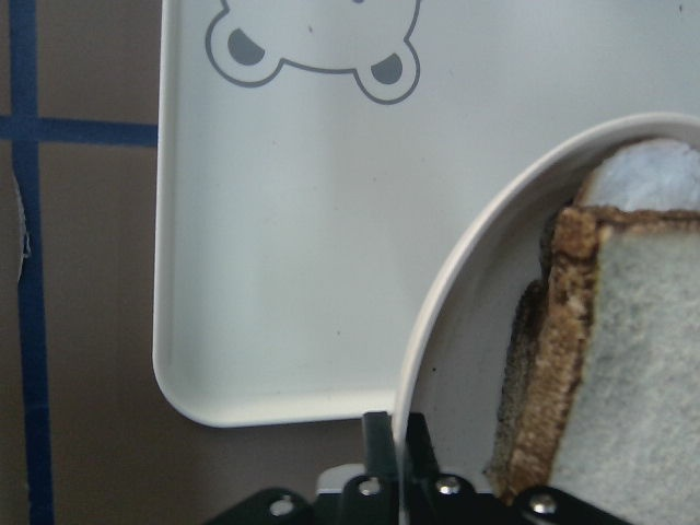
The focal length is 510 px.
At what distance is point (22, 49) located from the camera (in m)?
0.208

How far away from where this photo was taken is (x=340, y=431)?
10.46 inches

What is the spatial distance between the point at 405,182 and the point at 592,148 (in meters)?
0.098

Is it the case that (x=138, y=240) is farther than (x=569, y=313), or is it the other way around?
(x=138, y=240)

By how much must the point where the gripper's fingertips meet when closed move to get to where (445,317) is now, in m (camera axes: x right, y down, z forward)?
(0.021, -0.038, 0.021)

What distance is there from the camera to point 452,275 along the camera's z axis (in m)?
0.178

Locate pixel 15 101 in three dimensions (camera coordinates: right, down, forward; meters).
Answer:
(-0.139, -0.068, 0.209)

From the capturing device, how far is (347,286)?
10.08 inches

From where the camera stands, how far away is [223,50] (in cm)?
22.9

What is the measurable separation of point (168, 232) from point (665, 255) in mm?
191

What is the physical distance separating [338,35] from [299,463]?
214mm

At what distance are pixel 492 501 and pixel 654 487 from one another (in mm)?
80

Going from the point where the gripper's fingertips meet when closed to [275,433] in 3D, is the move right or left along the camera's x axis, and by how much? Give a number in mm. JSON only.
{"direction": "left", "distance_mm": 52}

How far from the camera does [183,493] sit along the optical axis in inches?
9.61

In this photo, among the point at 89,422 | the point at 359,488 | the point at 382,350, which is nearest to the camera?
the point at 359,488

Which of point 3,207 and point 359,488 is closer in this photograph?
point 359,488

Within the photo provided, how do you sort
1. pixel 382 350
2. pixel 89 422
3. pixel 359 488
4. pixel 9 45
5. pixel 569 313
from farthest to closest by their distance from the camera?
pixel 382 350 > pixel 89 422 > pixel 9 45 > pixel 569 313 > pixel 359 488

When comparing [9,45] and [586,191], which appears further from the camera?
[9,45]

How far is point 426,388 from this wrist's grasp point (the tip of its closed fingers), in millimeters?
27

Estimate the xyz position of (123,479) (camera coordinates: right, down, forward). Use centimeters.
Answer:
(-10.7, 10.0, 23.5)

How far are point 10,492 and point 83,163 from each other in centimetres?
14.8

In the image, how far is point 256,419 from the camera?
0.241m

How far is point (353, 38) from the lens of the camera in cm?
24.6

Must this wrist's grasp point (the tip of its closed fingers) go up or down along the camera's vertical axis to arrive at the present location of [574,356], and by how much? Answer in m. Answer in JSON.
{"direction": "up", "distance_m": 0.031}

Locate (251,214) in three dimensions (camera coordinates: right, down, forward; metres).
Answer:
(-0.048, -0.023, 0.239)

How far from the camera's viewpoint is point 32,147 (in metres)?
0.212

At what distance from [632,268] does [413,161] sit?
0.137 meters
